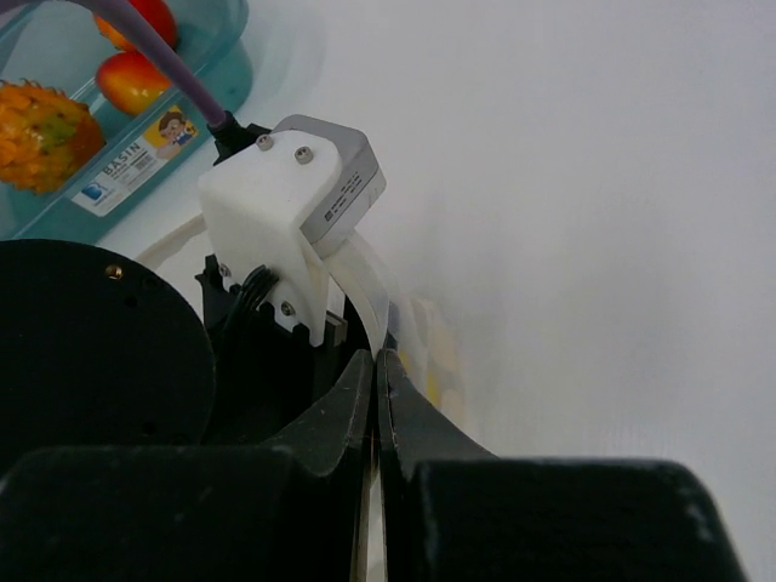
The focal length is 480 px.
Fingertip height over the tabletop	0.207m
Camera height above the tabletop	0.349m
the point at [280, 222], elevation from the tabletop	0.233m
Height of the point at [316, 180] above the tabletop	0.232m
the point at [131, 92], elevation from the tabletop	0.046m
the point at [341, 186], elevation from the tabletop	0.226m
